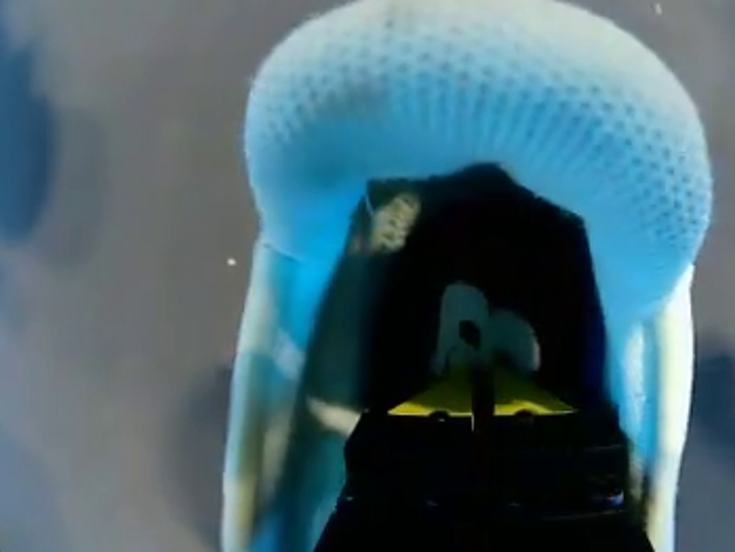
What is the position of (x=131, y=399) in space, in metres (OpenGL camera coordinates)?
(-0.102, -0.055, -0.166)

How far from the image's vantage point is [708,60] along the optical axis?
12.4 centimetres

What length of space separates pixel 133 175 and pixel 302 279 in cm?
12.1

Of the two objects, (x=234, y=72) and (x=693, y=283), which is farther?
(x=234, y=72)

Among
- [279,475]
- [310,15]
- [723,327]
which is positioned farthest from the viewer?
[310,15]

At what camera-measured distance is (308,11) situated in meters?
0.154

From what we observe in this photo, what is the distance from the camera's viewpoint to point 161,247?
0.533 ft

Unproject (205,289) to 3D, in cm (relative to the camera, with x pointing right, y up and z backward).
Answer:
(-6.1, -0.7, -15.9)

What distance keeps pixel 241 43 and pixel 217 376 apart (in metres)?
0.127

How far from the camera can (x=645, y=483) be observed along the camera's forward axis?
0.235 ft

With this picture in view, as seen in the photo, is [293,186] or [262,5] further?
[262,5]

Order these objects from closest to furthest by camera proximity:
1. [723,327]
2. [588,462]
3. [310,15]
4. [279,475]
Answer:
1. [588,462]
2. [279,475]
3. [723,327]
4. [310,15]

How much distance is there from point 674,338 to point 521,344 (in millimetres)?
46

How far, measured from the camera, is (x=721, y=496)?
12.3cm

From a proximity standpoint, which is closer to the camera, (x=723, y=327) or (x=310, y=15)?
(x=723, y=327)

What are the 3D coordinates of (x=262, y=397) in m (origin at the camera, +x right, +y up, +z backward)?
(-0.023, -0.025, -0.090)

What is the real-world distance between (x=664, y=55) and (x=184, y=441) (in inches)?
9.63

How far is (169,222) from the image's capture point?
16.2 cm

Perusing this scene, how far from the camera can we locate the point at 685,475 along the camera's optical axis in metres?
0.126

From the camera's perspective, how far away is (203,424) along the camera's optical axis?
159 mm

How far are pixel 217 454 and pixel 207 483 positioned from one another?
1.7 centimetres

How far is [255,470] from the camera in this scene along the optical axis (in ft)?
0.298

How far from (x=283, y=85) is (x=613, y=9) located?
150mm
